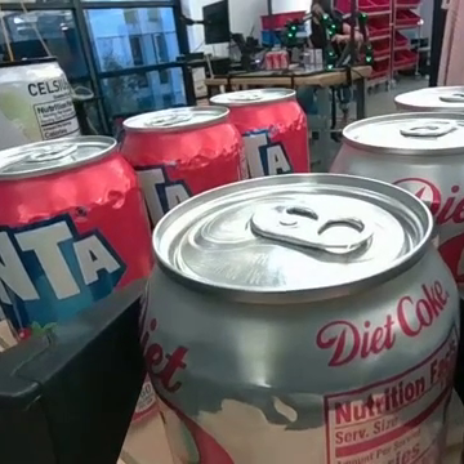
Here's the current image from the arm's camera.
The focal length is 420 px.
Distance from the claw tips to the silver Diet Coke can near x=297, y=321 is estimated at 4.2 cm.
